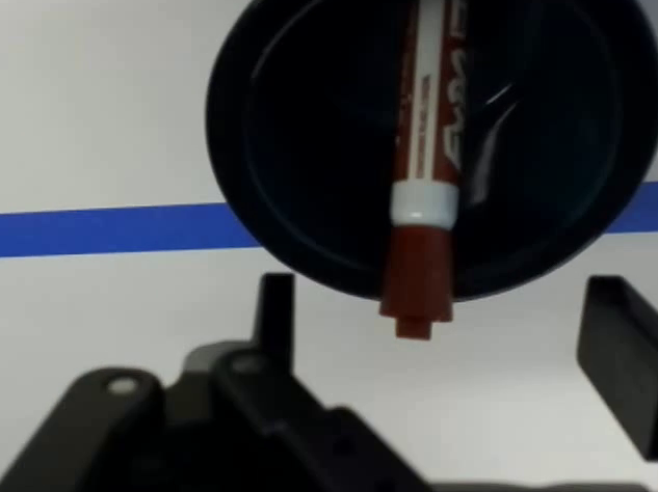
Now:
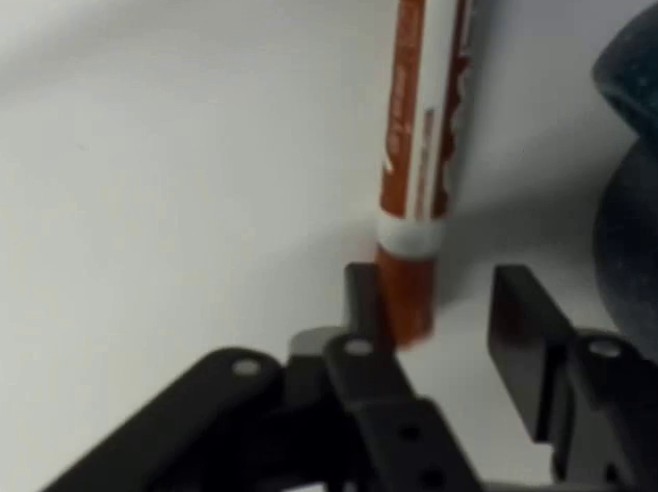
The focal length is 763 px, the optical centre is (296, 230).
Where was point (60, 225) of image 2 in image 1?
out of view
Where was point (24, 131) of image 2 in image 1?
out of view
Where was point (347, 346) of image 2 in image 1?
on the gripper
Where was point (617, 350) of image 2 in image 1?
on the gripper
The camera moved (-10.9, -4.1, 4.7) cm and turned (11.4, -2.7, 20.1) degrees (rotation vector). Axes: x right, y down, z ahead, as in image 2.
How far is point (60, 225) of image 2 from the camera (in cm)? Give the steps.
In image 1: out of view, so can't triangulate
Depth ≈ 19.8 cm
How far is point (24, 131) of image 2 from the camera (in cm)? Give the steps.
In image 1: out of view, so can't triangulate
Depth ≈ 18.7 cm
